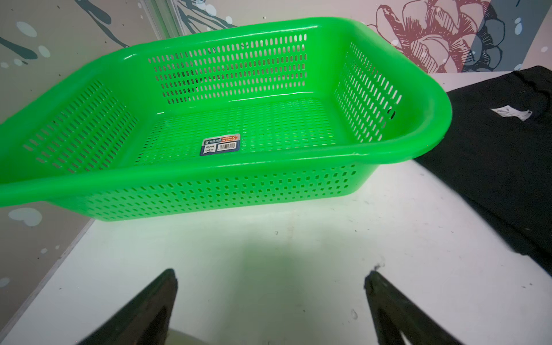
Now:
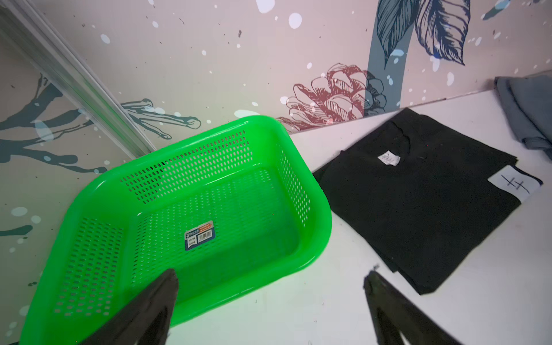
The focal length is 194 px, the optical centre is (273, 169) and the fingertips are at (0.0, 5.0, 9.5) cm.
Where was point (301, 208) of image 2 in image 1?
[369, 129]
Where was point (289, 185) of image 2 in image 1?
[355, 105]
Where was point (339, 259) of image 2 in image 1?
[418, 216]
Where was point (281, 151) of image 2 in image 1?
[354, 54]
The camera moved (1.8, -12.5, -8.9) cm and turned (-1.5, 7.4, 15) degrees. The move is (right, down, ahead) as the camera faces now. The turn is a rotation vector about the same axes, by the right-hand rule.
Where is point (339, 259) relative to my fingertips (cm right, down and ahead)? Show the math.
Same point in image 1: (418, 216)
Lens distortion: small
Corrected for the turn = (418, 216) rotated by (1.5, -7.4, -15) degrees = (388, 174)
Parallax in y = 174 - 259 = -85 px
Pixels from centre = 174 - 169 = 5 px
Depth = (focal length × move down - pixels from centre × move ahead) / parallax = (194 × (-12.5) - 5 × (-8.9)) / (-85) = (-2425 - (-44.5)) / (-85) = -2380.5 / (-85) = 28.0 cm
Right of the camera ≈ 9.7 cm
Down from the camera ≈ 12.2 cm
Offset = (right, down, depth) - fingertips = (9.7, 12.2, 28.0) - (0.0, 5.0, 9.5) = (9.7, 7.2, 18.5) cm
Between the fingers? no
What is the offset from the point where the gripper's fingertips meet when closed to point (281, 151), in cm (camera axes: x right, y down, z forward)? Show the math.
Same point in image 1: (354, 54)
Lens distortion: small
Corrected for the turn = (354, 54) rotated by (1.5, -7.4, -15) degrees = (295, 38)
Parallax in y = 38 - 151 = -113 px
Pixels from centre = 38 - 169 = -131 px
Depth = (focal length × move down - pixels from centre × move ahead) / parallax = (194 × (-12.5) - (-131) × (-8.9)) / (-113) = (-2425 - 1165.9) / (-113) = -3590.9 / (-113) = 31.8 cm
Right of the camera ≈ 1.3 cm
Down from the camera ≈ -2.8 cm
Offset = (right, down, depth) - fingertips = (1.3, -2.8, 31.8) - (0.0, 5.0, 9.5) = (1.3, -7.8, 22.3) cm
Between the fingers? no
